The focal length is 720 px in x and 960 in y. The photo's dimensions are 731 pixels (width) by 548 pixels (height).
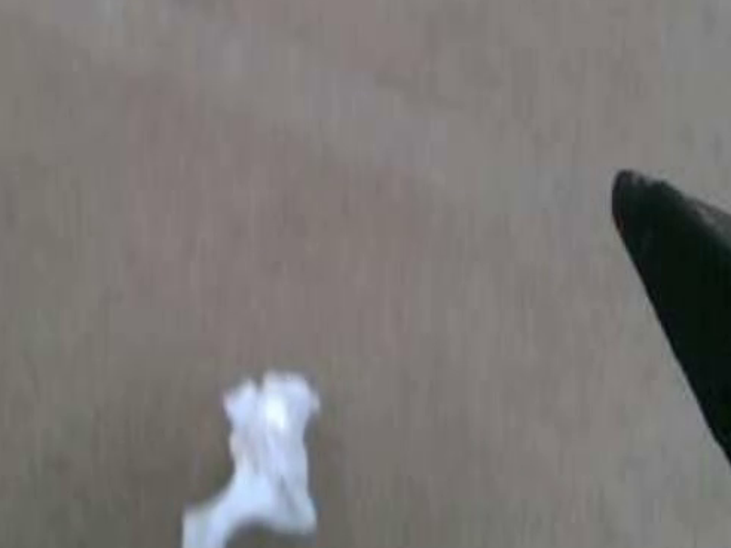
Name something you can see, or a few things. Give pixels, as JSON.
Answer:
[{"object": "small white tissue", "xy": [260, 474]}]

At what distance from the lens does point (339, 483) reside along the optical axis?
356 millimetres

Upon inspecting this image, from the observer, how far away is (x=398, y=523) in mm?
358

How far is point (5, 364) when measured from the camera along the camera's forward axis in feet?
1.044

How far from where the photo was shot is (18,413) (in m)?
0.313

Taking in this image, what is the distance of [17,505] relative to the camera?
0.299m
